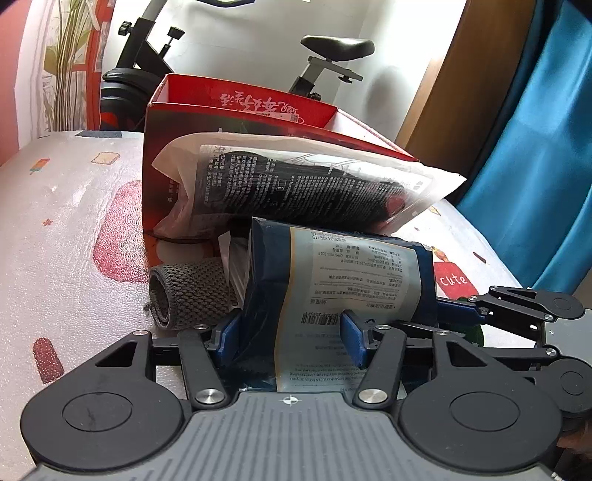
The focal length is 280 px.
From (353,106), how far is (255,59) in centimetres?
44.5

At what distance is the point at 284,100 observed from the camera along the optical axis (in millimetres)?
413

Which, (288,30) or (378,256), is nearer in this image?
(378,256)

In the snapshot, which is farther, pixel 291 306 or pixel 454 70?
pixel 454 70

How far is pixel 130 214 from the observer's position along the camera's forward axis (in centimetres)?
26.1

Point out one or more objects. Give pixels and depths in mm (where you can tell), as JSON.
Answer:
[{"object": "red box", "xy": [240, 111]}, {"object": "blue curtain", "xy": [537, 167]}, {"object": "navy packet", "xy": [329, 281], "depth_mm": 147}, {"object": "grey sleeve", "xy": [189, 292], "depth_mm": 166}]

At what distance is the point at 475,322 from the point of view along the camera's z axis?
158mm

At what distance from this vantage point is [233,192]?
0.598ft

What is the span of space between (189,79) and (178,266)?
31.8 centimetres

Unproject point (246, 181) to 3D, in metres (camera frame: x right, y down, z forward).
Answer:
(-0.029, -0.045, 0.179)

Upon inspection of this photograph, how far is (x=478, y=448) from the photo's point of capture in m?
0.04

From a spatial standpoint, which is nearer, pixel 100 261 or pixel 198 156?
pixel 198 156

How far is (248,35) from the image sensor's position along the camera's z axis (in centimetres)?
85.7

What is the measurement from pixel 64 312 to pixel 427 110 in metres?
0.84

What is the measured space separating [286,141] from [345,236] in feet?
0.25

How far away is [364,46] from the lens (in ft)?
2.20

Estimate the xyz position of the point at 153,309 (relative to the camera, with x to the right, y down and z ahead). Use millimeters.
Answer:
(-97, 43, 177)

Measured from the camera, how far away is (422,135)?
672mm
